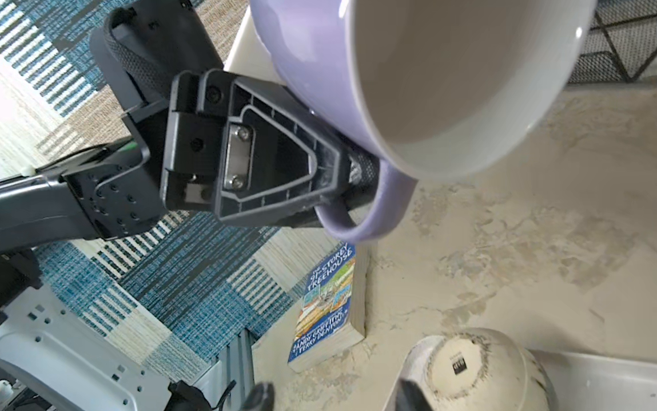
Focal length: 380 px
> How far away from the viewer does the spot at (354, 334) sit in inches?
21.5
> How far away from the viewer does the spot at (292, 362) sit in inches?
23.1
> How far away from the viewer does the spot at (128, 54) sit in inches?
9.3
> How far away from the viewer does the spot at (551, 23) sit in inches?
4.5
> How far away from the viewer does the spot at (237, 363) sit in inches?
29.5
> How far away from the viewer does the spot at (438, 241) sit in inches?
23.2
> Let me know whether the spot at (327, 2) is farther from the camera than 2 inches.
yes
